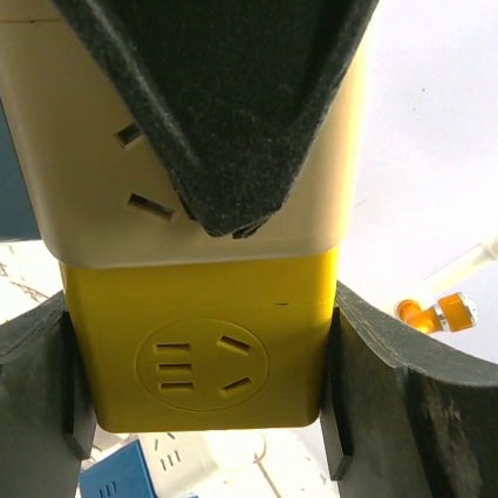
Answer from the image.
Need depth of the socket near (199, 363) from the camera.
Looks like 10.2 cm.
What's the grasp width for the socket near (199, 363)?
The socket near (199, 363): about 2.9 cm.
